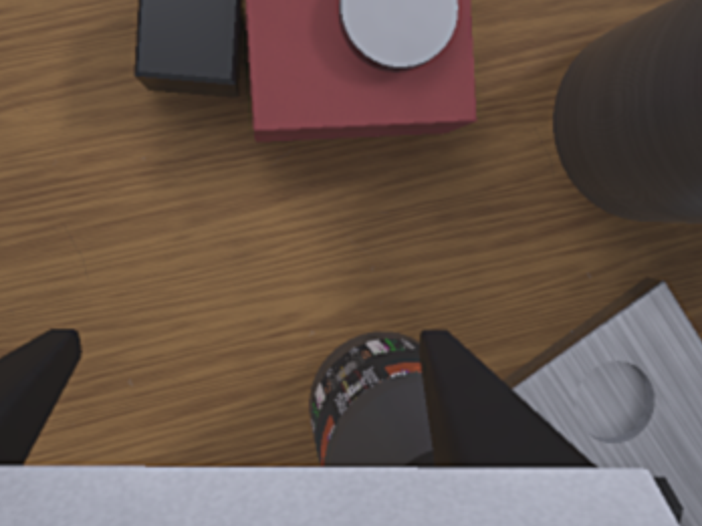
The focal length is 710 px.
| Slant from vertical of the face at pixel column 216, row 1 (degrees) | 90 degrees |
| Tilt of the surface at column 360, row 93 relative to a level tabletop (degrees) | 0 degrees |
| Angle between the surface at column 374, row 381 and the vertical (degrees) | 0 degrees |
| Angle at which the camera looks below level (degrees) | 82 degrees |
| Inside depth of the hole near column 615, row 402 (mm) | 6 mm |
